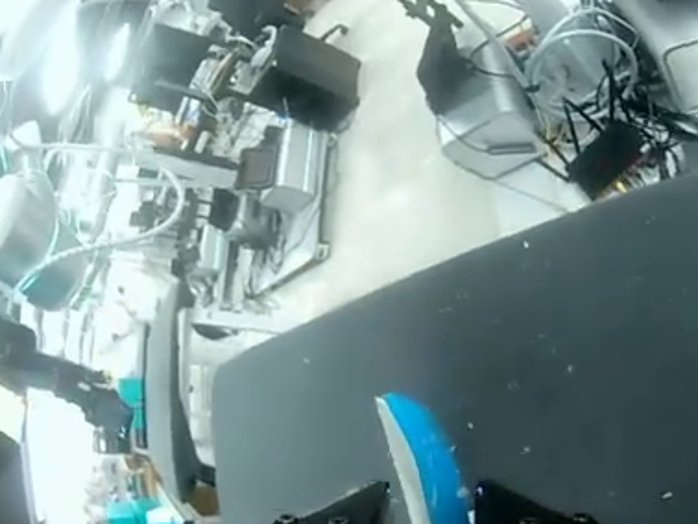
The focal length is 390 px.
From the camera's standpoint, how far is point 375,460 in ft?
0.87

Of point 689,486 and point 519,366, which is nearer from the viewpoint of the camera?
point 689,486

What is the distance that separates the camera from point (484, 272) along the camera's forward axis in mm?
231

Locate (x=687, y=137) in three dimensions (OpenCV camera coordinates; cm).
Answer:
(71.4, -32.9, 59.6)

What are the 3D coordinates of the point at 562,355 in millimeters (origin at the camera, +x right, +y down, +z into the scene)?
(105, 44, 169)

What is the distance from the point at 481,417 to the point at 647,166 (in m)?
0.81

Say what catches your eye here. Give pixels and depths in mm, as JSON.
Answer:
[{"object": "blue sole", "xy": [433, 500], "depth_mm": 87}]

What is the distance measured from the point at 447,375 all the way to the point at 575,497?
0.11m

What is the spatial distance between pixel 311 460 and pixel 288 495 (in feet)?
0.23

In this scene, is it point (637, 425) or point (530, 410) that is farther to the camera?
point (530, 410)

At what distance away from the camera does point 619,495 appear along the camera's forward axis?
0.12m

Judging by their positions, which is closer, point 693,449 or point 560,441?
point 693,449

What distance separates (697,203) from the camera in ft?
0.41

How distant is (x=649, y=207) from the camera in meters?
0.15

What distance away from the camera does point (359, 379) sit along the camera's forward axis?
31.6 centimetres

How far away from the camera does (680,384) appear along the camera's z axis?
114 millimetres

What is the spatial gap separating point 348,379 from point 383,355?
53 millimetres

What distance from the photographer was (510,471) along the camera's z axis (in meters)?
0.17
